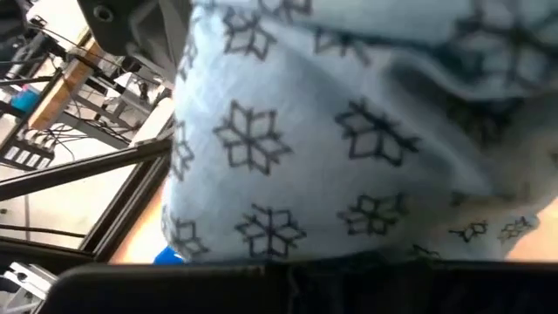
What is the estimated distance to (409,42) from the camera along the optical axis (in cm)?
5.0

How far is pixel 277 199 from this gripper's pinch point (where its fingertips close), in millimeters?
52

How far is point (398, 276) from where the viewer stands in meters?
0.06

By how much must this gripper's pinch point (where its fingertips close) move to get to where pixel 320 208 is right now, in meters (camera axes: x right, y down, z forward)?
(-0.002, -0.008, -0.050)

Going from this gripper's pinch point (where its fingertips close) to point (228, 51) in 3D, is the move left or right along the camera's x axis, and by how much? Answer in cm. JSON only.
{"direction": "left", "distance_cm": 2.0}

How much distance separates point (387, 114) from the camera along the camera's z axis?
53mm

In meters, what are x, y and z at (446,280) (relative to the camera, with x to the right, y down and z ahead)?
(0.028, 0.020, 0.046)

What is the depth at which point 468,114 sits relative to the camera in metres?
0.06

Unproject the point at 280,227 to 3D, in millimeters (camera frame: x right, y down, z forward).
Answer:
(0, 15, 60)

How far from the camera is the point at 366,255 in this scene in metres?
0.06

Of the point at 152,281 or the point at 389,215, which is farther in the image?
the point at 389,215

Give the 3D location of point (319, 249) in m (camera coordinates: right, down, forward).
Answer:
(0.009, 0.021, 0.062)

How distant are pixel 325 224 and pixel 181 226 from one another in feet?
0.10

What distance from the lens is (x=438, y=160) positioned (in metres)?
0.06

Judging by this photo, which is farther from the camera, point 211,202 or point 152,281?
point 211,202

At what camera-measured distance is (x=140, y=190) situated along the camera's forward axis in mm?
469

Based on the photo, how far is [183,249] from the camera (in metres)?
0.07

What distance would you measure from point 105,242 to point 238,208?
0.51 meters

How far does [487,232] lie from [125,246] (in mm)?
509

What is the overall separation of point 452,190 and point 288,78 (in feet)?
0.14

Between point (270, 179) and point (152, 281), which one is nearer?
point (152, 281)

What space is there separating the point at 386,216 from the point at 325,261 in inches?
0.66

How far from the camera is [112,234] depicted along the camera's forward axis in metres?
0.46
